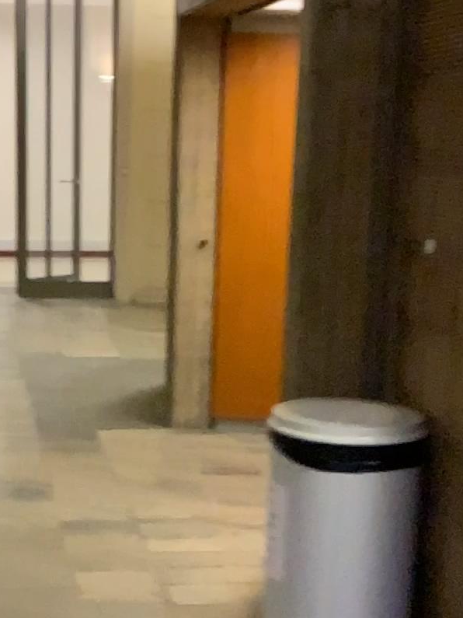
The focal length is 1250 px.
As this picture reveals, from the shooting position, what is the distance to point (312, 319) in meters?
4.05

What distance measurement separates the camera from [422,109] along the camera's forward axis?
12.8 feet

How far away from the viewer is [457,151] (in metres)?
3.63

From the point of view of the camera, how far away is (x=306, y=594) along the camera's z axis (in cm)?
361

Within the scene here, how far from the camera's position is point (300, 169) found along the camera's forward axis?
13.1ft
